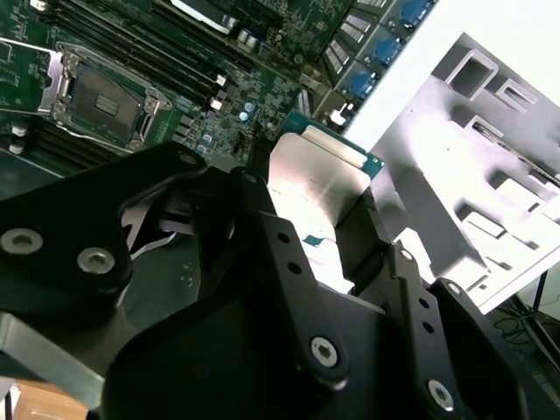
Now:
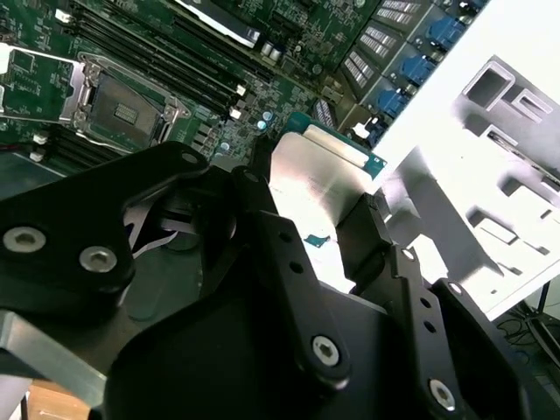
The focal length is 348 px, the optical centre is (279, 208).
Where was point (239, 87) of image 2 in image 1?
[219, 76]
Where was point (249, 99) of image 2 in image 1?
[231, 90]
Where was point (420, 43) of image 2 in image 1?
[393, 25]
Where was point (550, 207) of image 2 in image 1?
[538, 201]
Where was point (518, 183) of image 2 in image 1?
[505, 176]
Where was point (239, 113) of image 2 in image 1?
[220, 104]
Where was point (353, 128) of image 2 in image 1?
[329, 114]
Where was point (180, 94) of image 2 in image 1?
[161, 85]
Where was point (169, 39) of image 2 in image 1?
[147, 28]
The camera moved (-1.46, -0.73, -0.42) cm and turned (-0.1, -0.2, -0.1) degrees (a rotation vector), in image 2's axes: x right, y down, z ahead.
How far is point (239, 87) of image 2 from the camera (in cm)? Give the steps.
Match in image 1: (219, 76)
Lens distortion: small
Corrected for the turn = (219, 76) rotated by (0.1, 0.2, 0.1) degrees = (220, 75)
Shift in x = 220 - 239 = -19 px
Pixels from centre = 220 - 279 = -59 px
Depth = (focal length × move right - pixels from centre × move ahead) / shift = (348 × (-1.46) - (-59) × (-0.42)) / (-19) = (-508.08 - 24.78) / (-19) = -532.86 / (-19) = 28.0 cm
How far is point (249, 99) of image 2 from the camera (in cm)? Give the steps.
Match in image 1: (231, 90)
Lens distortion: small
Corrected for the turn = (231, 90) rotated by (0.1, 0.2, 0.1) degrees = (232, 89)
Shift in x = 232 - 249 = -17 px
Pixels from centre = 232 - 279 = -47 px
Depth = (focal length × move right - pixels from centre × move ahead) / shift = (348 × (-1.46) - (-47) × (-0.42)) / (-17) = (-508.08 - 19.74) / (-17) = -527.82 / (-17) = 31.0 cm
